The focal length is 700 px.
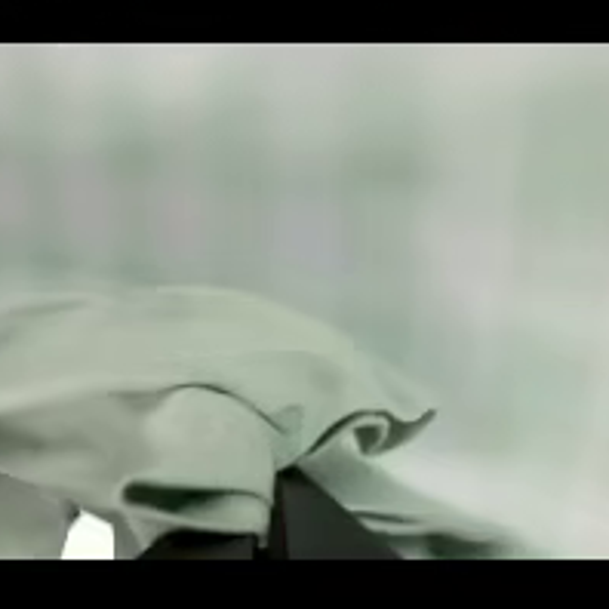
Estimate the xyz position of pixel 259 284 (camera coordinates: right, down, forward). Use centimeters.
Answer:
(-2.3, -1.0, 36.2)

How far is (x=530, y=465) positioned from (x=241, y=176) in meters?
0.191

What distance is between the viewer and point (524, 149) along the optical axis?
28.0cm

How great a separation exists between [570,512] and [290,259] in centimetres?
16.7

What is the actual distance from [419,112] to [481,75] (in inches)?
1.16

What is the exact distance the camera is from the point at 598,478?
0.943 ft

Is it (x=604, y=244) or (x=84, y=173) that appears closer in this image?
(x=604, y=244)

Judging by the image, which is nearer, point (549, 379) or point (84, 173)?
point (549, 379)

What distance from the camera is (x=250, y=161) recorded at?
352 mm

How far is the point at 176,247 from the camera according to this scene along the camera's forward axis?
0.387 m

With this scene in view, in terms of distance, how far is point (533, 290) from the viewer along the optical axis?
28.7 cm

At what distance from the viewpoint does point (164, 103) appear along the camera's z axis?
372mm

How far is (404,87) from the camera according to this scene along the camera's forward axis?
30.3 centimetres

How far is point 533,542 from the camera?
0.302 m

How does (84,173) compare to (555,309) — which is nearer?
(555,309)

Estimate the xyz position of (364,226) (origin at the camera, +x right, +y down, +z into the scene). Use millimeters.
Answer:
(27, -35, 323)

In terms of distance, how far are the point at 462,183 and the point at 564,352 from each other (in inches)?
3.11

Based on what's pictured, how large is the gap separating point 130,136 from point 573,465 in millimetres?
276

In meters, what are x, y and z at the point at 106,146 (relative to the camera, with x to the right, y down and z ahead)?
(-0.112, -0.090, 0.398)

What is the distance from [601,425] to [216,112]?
0.748 ft

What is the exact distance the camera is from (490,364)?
12.00 inches
